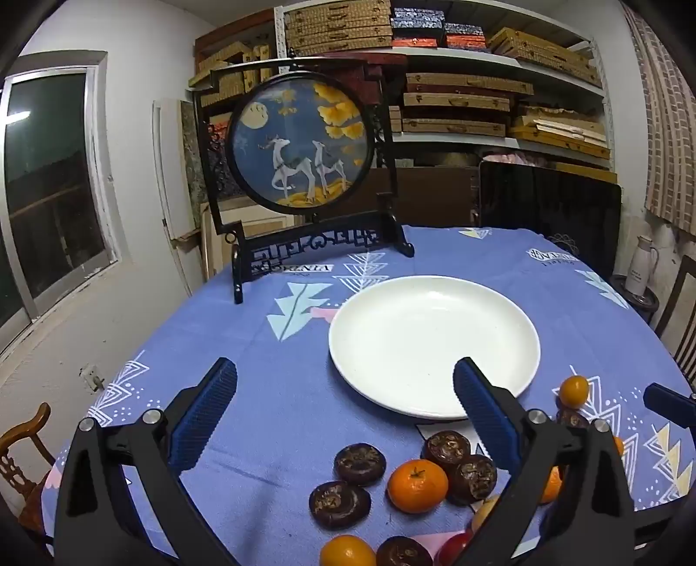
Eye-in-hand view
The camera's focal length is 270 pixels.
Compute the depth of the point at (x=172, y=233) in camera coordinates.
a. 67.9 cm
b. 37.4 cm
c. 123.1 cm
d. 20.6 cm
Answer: c
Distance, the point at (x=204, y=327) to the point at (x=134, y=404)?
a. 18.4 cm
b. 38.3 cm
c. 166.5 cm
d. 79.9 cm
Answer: a
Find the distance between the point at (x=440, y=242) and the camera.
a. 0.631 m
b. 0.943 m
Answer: a
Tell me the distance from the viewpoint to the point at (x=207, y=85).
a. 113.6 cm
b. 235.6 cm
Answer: a
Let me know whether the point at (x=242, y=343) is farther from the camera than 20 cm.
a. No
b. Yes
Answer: b
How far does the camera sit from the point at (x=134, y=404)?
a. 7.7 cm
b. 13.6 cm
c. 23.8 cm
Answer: c
